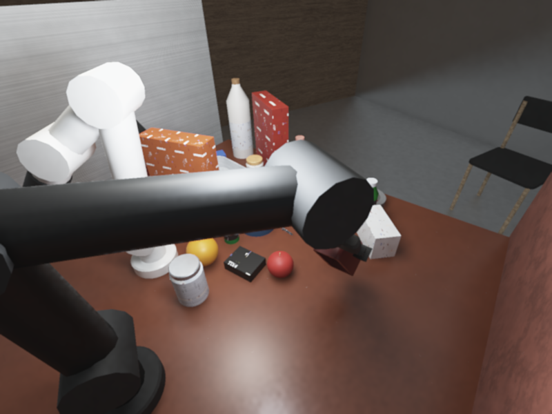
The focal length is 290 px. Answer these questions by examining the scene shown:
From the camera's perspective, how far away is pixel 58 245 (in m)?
0.267

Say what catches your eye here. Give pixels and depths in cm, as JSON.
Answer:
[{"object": "jar", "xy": [188, 279], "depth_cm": 61.0}, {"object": "box", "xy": [379, 234], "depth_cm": 72.7}, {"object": "bottle", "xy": [239, 121], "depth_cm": 112.8}]

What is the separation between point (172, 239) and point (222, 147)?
107.0 centimetres

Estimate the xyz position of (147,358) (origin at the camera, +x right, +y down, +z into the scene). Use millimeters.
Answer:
(-244, 287, 540)

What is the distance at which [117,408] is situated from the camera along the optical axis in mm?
476

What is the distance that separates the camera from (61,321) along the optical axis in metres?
0.342

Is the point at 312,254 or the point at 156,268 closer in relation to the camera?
the point at 156,268

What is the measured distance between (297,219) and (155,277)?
54.8cm

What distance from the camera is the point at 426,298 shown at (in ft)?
2.179

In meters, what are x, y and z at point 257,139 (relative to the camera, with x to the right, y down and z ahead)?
(-0.070, -0.257, 1.090)

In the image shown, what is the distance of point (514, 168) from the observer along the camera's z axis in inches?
78.37

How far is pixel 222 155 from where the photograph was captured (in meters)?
1.200

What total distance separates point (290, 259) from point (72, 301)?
17.83 inches

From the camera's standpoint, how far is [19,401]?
51.9 cm

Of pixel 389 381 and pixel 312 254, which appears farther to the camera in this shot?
pixel 312 254

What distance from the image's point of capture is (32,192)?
26.9 centimetres

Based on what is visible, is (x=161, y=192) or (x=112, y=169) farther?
(x=112, y=169)

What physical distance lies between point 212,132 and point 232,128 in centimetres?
25.3
